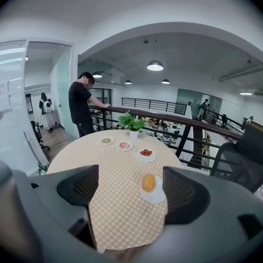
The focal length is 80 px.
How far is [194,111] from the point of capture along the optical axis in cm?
484.2

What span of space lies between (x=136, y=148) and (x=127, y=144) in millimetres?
91

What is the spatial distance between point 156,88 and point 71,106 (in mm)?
6200

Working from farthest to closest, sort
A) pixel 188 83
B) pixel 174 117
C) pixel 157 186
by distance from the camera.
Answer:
pixel 188 83 → pixel 174 117 → pixel 157 186

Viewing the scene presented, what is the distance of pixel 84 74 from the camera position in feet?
3.016

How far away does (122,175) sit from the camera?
0.421m

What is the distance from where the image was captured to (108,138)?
766mm

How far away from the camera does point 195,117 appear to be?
4958 millimetres

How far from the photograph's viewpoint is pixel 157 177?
409 mm

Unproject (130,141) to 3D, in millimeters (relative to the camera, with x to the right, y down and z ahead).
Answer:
(-7, 94, 757)

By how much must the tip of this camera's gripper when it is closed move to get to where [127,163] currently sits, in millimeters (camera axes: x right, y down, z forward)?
(-19, 169, 398)

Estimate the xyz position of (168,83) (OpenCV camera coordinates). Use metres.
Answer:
(2.438, -3.141, 4.246)

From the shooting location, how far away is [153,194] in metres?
0.319

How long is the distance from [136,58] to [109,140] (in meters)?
4.748

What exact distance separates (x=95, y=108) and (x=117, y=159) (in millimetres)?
1200

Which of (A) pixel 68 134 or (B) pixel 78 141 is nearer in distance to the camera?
(B) pixel 78 141

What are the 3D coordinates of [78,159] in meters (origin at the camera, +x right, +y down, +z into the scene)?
(-0.394, 0.215, 0.487)

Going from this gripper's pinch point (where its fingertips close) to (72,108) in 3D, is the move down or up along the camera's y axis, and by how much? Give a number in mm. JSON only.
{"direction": "up", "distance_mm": 407}

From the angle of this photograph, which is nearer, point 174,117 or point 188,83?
point 174,117

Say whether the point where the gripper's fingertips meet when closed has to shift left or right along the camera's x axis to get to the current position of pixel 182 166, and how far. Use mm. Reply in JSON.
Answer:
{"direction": "right", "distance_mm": 377}

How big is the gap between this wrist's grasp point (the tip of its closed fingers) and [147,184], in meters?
0.314

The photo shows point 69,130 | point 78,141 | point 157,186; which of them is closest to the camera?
point 157,186

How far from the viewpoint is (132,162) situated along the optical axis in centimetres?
52.1

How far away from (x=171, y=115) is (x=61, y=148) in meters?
2.640

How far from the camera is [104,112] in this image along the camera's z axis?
4.420 feet

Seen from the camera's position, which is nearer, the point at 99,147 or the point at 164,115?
the point at 99,147

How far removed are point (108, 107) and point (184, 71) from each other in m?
5.352
